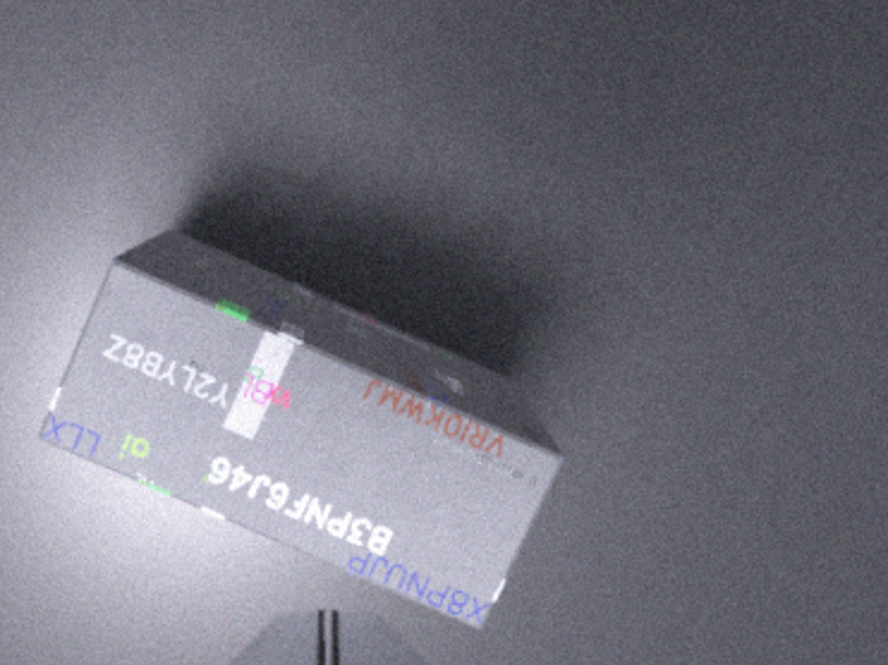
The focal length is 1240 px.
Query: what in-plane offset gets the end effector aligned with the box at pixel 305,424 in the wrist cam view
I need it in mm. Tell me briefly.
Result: About 4 millimetres left and 9 millimetres up.
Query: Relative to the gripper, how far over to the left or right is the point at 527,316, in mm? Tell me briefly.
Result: It comes to 48 millimetres right.
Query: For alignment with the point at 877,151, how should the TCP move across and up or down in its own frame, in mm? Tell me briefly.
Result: Move 128 millimetres right and 56 millimetres up.
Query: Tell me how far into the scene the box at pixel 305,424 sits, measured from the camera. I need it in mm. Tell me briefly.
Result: I'd estimate 221 millimetres.
